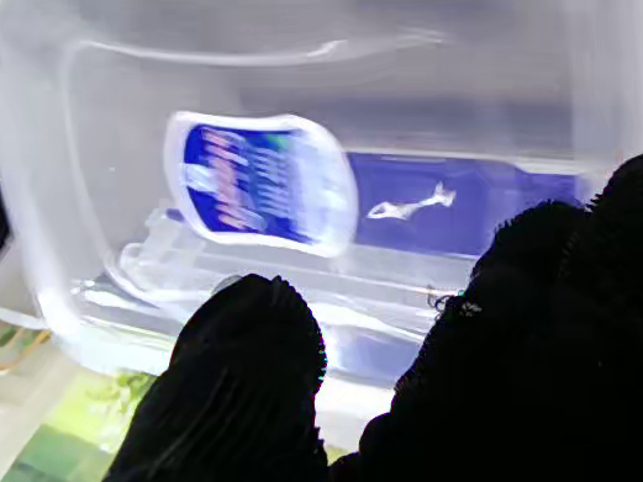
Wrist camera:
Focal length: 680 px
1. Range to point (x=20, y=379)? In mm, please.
roughly 1000 mm
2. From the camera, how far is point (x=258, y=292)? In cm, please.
roughly 11.6 cm
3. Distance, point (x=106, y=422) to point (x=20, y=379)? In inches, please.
roughly 8.6 in
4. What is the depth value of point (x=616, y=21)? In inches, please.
roughly 5.5 in
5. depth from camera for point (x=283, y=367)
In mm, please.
roughly 103 mm
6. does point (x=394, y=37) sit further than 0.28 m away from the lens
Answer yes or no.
no
